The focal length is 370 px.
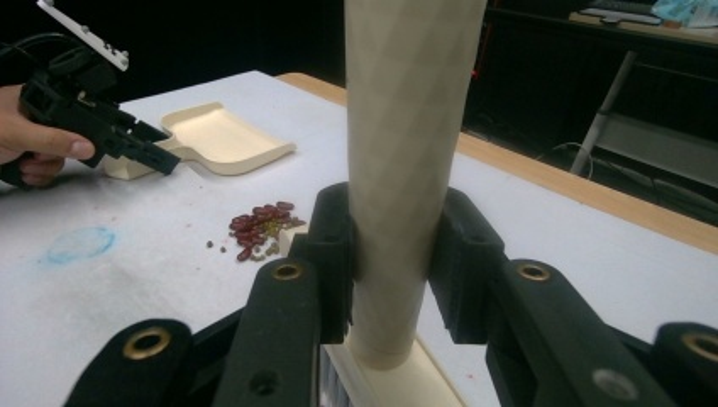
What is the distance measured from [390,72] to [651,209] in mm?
503

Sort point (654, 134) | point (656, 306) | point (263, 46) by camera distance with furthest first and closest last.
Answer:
point (654, 134) > point (263, 46) > point (656, 306)

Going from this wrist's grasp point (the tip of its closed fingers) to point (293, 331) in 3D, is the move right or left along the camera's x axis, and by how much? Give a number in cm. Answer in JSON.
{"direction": "left", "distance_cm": 1.9}

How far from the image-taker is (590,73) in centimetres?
143.8

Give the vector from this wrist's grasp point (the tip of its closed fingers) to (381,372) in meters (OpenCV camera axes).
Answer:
(0.000, 0.054, 0.020)

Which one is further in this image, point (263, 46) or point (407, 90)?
point (263, 46)

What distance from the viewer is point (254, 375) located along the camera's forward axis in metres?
0.048

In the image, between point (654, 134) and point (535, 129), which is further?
point (535, 129)

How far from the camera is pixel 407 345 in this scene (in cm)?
12.5

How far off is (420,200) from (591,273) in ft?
1.013

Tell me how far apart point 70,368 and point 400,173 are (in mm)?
266

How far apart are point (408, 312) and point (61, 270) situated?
1.018 feet

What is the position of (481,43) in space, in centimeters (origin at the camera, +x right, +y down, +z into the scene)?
(62.9, -81.4, 186.7)

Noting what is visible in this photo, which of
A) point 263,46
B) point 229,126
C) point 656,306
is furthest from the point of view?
point 263,46

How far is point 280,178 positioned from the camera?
40.8cm

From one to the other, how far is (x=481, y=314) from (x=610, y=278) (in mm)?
301

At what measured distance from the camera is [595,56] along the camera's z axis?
140.4 centimetres

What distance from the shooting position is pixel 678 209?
1522 millimetres

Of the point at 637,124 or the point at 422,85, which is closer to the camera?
the point at 422,85

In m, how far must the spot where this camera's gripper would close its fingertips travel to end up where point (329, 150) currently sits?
0.366

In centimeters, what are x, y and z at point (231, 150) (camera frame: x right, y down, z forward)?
(-15.7, -6.5, 45.4)

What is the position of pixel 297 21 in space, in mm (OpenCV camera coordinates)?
(-218, -649, 1309)

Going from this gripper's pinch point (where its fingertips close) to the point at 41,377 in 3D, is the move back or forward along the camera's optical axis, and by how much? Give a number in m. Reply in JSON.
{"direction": "forward", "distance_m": 0.110}

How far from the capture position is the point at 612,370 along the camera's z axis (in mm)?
48

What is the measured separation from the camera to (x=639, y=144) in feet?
4.577

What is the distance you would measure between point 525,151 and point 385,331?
184.3 cm

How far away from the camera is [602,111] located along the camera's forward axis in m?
1.391
